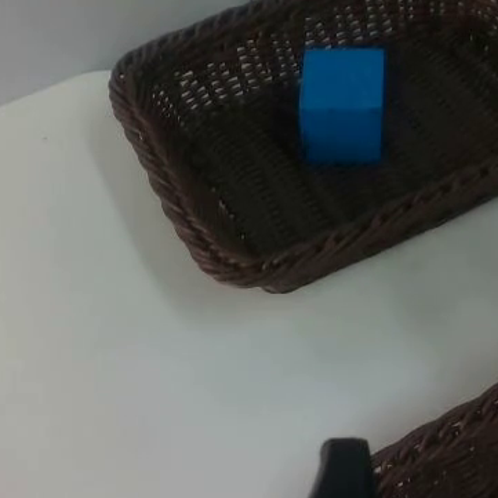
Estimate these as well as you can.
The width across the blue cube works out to 48 millimeters.
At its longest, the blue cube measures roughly 69 millimeters.
